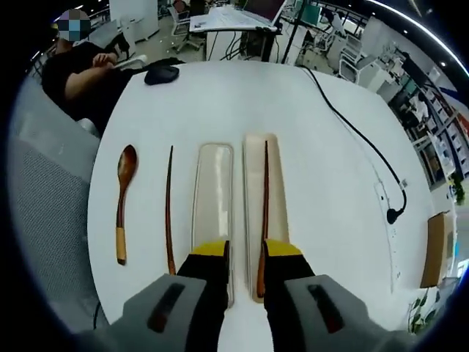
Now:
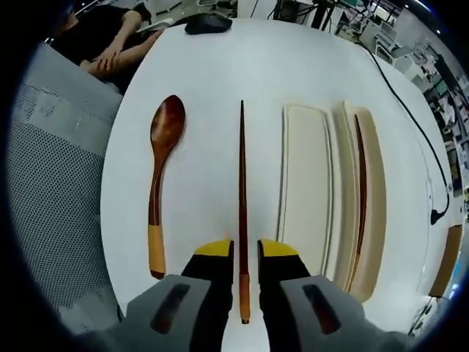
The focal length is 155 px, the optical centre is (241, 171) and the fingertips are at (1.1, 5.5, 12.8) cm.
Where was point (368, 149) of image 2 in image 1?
[272, 169]
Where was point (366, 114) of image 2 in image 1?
[273, 139]
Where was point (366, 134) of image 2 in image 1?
[270, 157]
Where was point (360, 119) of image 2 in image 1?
[269, 144]
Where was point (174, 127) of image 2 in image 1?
[129, 166]
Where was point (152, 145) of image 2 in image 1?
[118, 177]
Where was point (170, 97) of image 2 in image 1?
[128, 146]
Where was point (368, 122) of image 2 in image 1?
[274, 146]
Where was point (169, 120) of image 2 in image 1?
[127, 162]
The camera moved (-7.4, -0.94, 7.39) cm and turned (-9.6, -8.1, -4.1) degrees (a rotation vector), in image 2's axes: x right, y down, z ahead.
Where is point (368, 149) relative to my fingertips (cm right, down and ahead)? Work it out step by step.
In image 1: (272, 169)
Lens distortion: too large to triangulate
Depth by eye ≈ 13.9 cm
Right of the camera ≈ 15.1 cm
Down from the camera ≈ -2.6 cm
From the fingertips = (right, down, depth) − fingertips = (15.1, -2.6, 13.9) − (1.1, 5.5, 12.8) = (14.0, -8.1, 1.1) cm
Would the fingertips close on that exact spot? no
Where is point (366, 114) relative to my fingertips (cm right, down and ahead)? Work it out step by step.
In image 1: (273, 139)
Lens distortion: too large to triangulate
Depth by eye ≈ 14.3 cm
Right of the camera ≈ 16.1 cm
Down from the camera ≈ -7.4 cm
From the fingertips = (right, down, depth) − fingertips = (16.1, -7.4, 14.3) − (1.1, 5.5, 12.8) = (15.0, -12.9, 1.5) cm
Would the fingertips close on that exact spot? no
